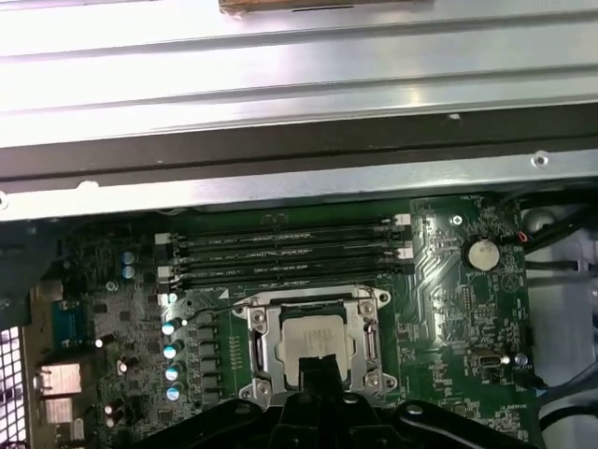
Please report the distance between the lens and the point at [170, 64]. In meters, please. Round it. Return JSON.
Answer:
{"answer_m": 0.27}
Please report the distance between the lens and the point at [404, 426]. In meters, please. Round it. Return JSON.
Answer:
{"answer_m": 0.10}
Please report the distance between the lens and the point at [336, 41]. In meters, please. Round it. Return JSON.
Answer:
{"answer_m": 0.27}
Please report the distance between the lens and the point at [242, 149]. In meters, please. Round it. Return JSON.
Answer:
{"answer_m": 0.09}
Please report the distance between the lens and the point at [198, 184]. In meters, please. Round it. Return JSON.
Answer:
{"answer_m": 0.09}
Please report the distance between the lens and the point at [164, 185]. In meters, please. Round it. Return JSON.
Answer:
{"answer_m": 0.09}
